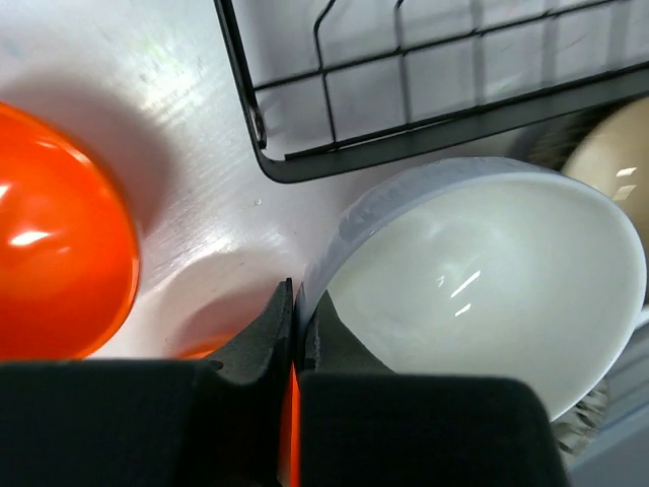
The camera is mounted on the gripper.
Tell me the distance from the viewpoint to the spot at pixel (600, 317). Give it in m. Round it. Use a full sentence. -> The distance between the lens and the spot at pixel (600, 317) is 0.14 meters.
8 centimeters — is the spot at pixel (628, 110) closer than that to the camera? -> no
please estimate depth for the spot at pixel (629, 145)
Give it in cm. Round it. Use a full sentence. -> The camera is separated from the spot at pixel (629, 145) by 21 centimeters.
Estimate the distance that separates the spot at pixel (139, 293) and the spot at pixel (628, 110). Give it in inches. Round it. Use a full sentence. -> The spot at pixel (139, 293) and the spot at pixel (628, 110) sit about 10 inches from each other.
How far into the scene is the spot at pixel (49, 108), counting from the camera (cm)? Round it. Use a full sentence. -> The estimated depth of the spot at pixel (49, 108) from the camera is 18 centimeters.
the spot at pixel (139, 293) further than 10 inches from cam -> no
